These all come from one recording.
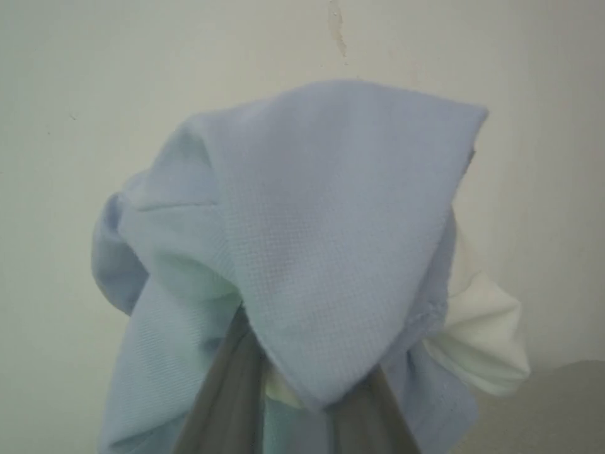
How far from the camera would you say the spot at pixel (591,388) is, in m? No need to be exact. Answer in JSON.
{"estimate_m": 0.52}
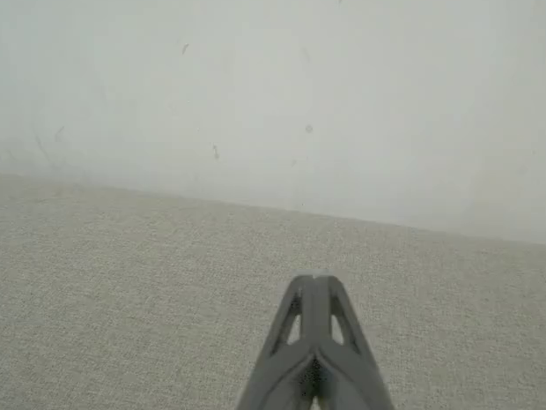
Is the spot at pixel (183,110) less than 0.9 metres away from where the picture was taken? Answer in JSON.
{"estimate": true}
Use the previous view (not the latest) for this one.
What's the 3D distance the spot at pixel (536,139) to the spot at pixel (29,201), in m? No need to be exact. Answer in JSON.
{"estimate_m": 0.76}
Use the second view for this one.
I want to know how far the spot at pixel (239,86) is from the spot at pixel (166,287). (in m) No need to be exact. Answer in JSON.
{"estimate_m": 0.30}
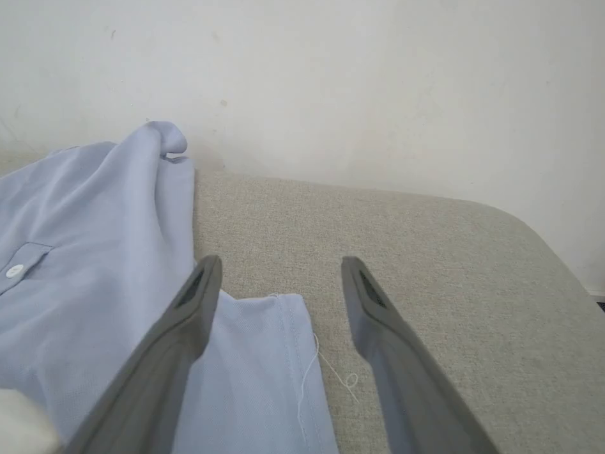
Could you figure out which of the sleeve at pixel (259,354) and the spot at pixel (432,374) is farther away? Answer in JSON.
{"estimate": "sleeve at pixel (259,354)"}
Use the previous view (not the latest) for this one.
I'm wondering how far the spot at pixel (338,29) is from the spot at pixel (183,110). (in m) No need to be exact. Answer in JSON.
{"estimate_m": 0.22}
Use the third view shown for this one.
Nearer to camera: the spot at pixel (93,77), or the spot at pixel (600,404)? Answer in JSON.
{"estimate": "spot at pixel (600,404)"}
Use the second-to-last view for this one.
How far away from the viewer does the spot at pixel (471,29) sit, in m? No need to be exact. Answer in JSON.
{"estimate_m": 0.44}
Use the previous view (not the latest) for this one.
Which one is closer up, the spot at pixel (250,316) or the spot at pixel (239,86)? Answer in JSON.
{"estimate": "spot at pixel (250,316)"}
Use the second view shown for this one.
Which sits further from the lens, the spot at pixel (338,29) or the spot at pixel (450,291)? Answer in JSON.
{"estimate": "spot at pixel (338,29)"}
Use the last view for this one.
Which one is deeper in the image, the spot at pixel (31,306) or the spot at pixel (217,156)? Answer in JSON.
{"estimate": "spot at pixel (217,156)"}
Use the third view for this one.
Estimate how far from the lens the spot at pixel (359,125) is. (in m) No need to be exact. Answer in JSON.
{"estimate_m": 0.49}
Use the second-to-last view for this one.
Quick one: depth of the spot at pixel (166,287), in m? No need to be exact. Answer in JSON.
{"estimate_m": 0.32}
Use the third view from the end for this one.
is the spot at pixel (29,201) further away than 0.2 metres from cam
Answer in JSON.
{"estimate": true}
